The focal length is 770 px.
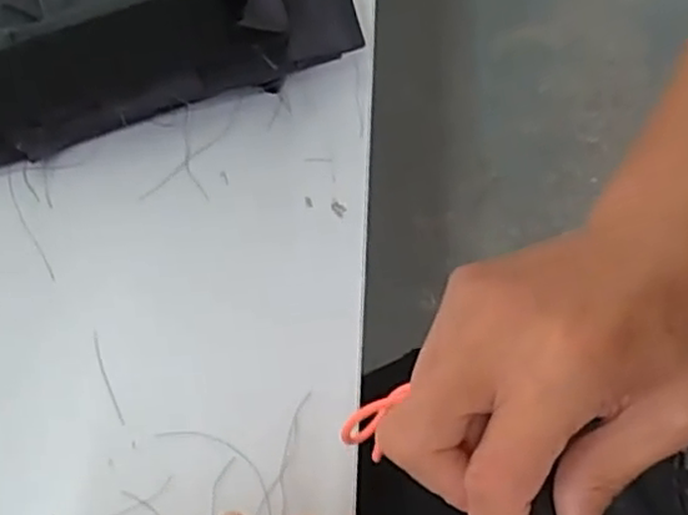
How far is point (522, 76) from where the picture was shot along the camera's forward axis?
1608 mm

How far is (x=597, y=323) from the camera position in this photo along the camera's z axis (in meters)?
0.20

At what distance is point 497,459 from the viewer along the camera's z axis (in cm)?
19.7

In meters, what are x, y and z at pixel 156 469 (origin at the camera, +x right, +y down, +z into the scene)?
(-0.085, 0.096, 0.331)

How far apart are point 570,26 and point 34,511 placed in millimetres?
1569

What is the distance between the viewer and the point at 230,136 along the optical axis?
0.44 metres

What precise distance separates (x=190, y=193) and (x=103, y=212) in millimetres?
48

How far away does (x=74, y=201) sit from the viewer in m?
0.41

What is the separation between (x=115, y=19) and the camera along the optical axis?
0.41 meters

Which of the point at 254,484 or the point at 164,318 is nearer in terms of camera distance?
the point at 254,484

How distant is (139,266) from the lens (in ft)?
1.29

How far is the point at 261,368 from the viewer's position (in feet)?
1.20

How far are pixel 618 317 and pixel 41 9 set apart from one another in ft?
1.15

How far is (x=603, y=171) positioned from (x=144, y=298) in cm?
128.6

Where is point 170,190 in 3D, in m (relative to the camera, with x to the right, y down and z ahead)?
(-0.096, -0.036, 0.421)

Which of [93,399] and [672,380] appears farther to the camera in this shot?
[93,399]

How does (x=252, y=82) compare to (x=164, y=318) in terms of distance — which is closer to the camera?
(x=164, y=318)

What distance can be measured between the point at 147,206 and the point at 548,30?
1.40 meters

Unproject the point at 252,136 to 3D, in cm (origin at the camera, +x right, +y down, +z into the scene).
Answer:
(-5.3, -6.7, 44.4)

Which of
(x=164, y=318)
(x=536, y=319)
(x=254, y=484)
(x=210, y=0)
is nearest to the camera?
(x=536, y=319)

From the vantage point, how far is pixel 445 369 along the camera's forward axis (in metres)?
0.21

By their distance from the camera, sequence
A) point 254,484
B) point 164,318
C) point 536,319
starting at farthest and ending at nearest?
point 164,318
point 254,484
point 536,319

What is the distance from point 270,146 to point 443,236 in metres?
1.00
